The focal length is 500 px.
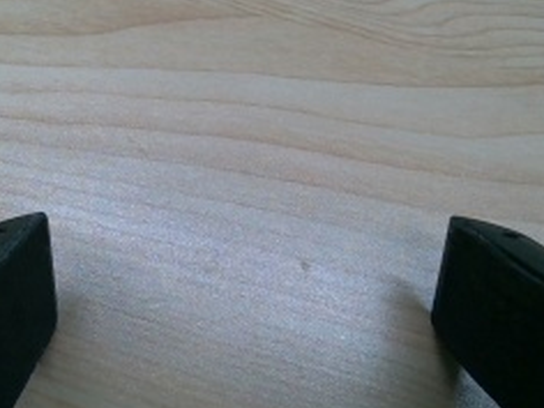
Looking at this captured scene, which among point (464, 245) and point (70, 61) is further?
point (70, 61)

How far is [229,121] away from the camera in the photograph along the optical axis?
126 mm

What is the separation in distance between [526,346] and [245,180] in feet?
0.215

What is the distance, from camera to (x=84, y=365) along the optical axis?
9.2 cm

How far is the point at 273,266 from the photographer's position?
0.108 meters

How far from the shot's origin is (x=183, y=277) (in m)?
0.103

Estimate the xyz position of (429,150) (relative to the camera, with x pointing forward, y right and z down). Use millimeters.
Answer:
(128, 38, -13)

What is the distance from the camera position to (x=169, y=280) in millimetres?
103

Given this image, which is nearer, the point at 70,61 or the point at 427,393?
the point at 427,393

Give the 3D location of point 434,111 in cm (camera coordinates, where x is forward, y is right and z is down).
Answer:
(13.5, 4.1, -2.3)

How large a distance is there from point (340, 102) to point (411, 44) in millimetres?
31

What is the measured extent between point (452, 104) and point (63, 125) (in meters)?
0.099

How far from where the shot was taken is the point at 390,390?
9.7cm

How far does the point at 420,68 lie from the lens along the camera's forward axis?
143 mm

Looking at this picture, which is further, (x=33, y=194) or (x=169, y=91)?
(x=169, y=91)

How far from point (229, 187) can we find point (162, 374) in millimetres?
44

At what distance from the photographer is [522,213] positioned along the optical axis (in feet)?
0.402

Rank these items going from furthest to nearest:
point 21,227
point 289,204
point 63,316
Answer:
1. point 289,204
2. point 63,316
3. point 21,227

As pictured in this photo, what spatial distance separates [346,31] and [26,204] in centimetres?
9.8

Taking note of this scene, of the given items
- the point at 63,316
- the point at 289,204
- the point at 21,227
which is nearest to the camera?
the point at 21,227

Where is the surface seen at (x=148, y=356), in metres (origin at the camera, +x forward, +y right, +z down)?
(0.094, -0.024, 0.030)

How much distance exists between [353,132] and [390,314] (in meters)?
0.047

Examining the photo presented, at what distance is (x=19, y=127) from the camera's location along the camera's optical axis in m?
0.117
